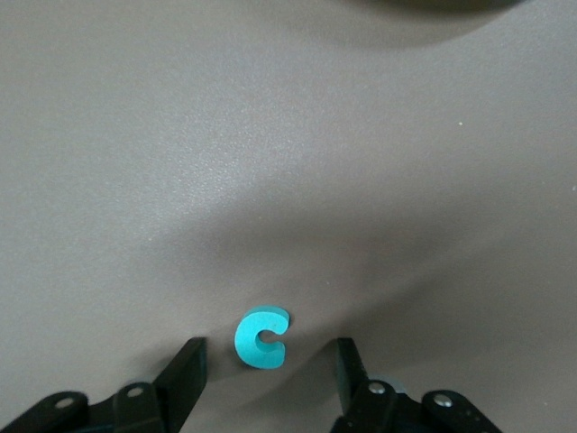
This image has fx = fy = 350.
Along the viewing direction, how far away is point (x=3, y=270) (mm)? 146 millimeters
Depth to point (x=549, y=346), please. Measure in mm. 153 millimeters
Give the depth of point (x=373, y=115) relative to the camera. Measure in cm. 15 centimeters
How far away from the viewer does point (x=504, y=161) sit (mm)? 148 millimeters
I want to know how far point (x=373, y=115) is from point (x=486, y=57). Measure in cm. 5 centimeters
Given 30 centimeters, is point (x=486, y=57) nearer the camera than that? Yes
